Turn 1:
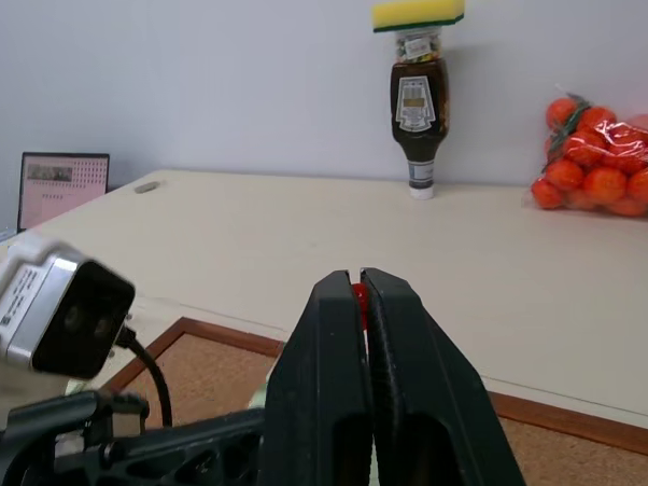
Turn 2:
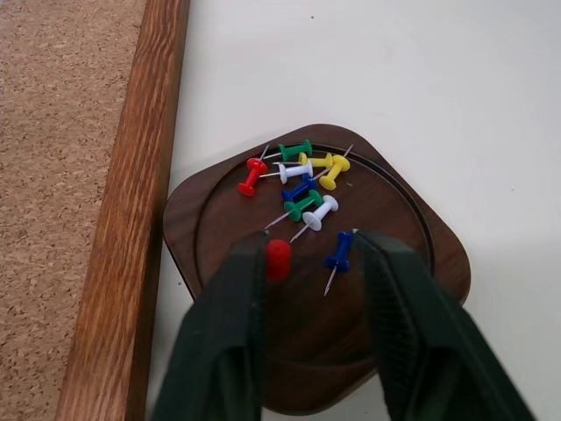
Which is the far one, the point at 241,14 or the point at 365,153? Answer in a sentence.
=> The point at 241,14 is the farther one.
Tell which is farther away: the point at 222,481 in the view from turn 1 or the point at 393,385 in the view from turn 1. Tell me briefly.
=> the point at 222,481 in the view from turn 1
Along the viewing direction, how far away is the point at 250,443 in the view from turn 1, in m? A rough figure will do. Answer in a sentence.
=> It's 0.12 m away.
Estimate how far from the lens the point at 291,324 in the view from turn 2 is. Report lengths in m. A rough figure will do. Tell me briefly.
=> Estimated at 0.11 m.
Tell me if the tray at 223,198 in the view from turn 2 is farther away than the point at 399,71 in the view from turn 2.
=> No
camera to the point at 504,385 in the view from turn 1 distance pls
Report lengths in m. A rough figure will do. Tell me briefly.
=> 0.31 m.
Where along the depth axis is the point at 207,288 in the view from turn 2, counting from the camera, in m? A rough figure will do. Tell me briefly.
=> 0.07 m or so.
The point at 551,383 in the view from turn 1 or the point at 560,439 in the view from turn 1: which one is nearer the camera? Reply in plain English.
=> The point at 560,439 in the view from turn 1, I think.
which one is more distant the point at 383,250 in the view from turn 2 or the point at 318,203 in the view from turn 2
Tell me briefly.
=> Farther: the point at 318,203 in the view from turn 2
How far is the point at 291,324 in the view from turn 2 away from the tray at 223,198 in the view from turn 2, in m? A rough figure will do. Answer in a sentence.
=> It's about 0.05 m.
